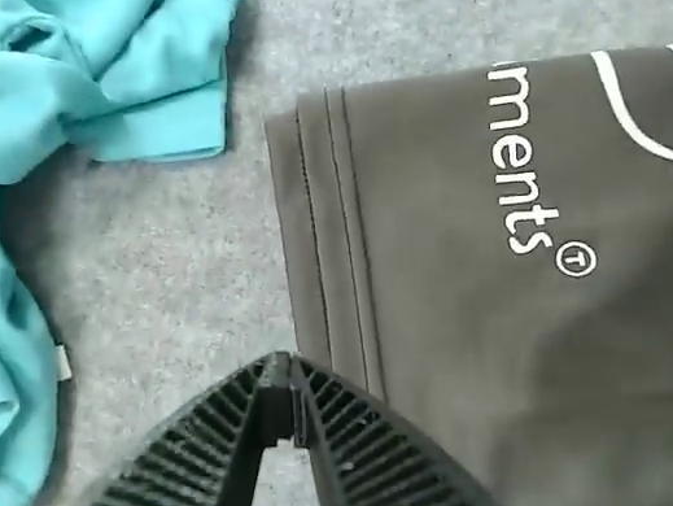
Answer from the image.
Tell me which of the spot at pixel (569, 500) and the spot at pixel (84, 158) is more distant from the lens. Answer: spot at pixel (84, 158)
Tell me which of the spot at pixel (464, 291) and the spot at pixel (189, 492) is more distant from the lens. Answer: spot at pixel (464, 291)
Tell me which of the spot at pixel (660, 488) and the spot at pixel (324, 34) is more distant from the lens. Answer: spot at pixel (324, 34)
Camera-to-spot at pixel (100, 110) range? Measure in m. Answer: 0.226
